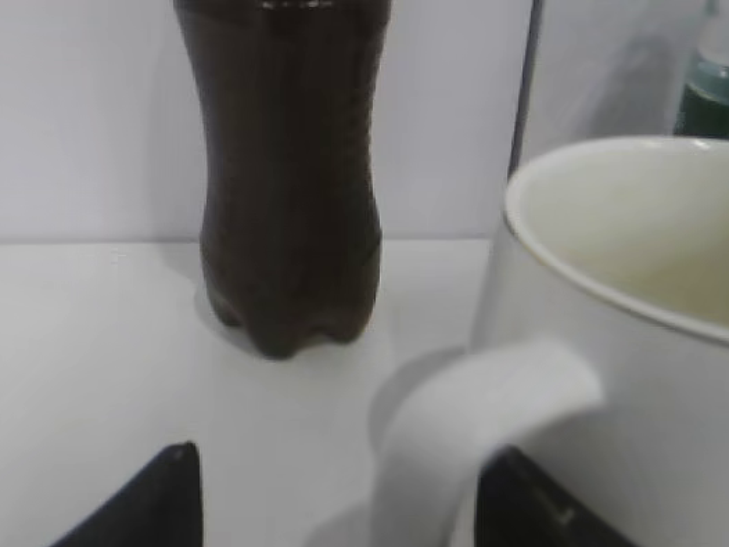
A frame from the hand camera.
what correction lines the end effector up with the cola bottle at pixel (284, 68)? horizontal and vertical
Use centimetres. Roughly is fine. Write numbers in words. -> left by one centimetre, up by seven centimetres
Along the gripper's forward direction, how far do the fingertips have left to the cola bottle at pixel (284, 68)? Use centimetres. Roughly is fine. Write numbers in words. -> nine centimetres
